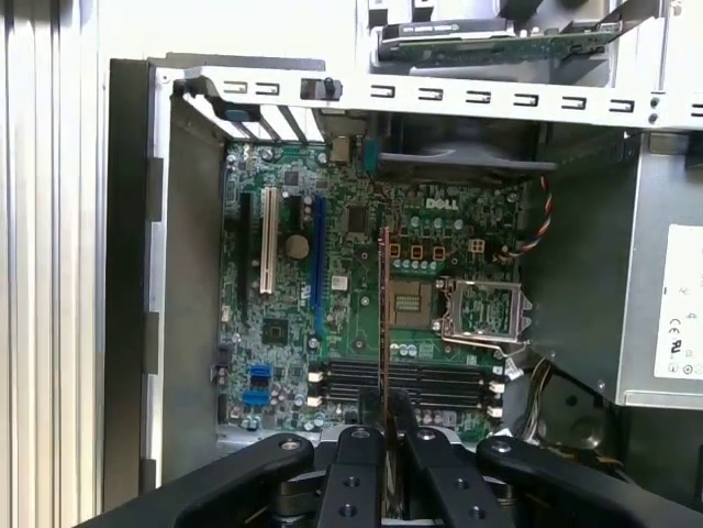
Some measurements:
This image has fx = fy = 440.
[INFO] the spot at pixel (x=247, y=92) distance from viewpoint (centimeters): 20.0
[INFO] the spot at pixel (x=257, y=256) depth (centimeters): 36.0
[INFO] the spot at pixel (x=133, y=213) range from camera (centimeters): 20.8
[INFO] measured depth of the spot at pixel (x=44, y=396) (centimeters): 39.1
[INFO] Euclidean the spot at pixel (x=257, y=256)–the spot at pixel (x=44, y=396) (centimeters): 24.0
